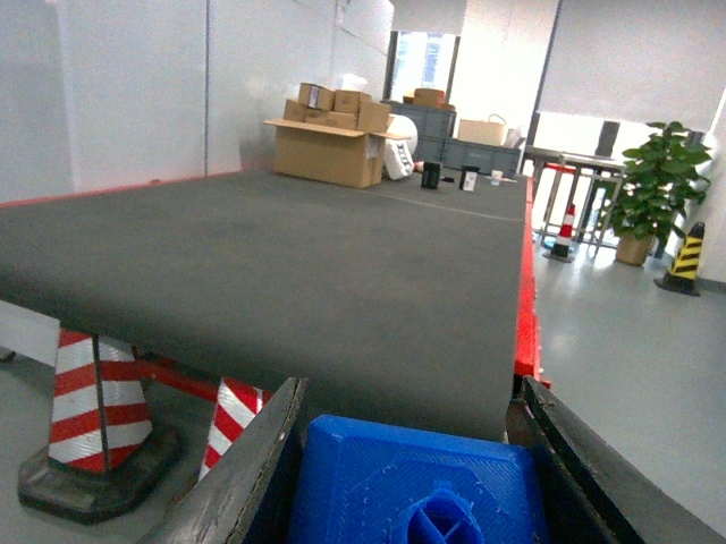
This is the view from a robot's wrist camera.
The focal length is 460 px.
Please report how much more distance separates the camera from the surface at (x=376, y=105) than from the surface at (x=262, y=500). 1.917 metres
Please report how much more distance separates the camera from the surface at (x=353, y=332) than from the surface at (x=557, y=424). 0.678 metres
Please report how much more distance separates the camera from the surface at (x=345, y=380) than from the surface at (x=292, y=499). 0.583 metres
How far is the surface at (x=376, y=105) away from the surface at (x=345, y=380)? 1.607 metres
How long would a straight line from the surface at (x=262, y=500) to the surface at (x=418, y=381) be? 0.599 metres
From where this photo was taken, how far away is the surface at (x=418, y=381)? 0.648 metres
